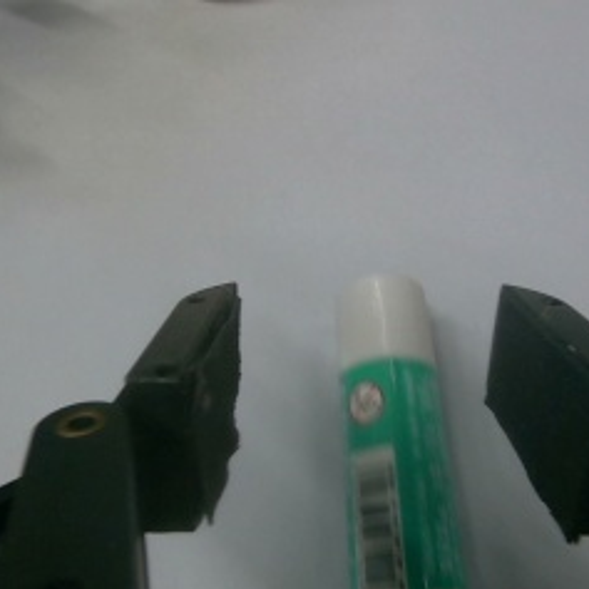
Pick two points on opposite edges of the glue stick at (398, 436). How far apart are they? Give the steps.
Physical span ≈ 2.3 cm
Opposite edges: (345, 439), (444, 435)
Apparent span = √((444 - 345)² + (439 - 435)²) = 99 px
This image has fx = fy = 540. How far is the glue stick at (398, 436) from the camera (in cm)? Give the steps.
Depth = focal length · physical span / apparent span = 540 · 2.3 / 99 = 12.5 cm
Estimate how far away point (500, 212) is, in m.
0.18
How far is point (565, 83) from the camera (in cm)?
21.4
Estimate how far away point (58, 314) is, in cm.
18.5
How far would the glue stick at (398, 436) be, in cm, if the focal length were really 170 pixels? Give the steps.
Depth = focal length · physical span / apparent span = 170 · 2.3 / 99 = 3.9 cm
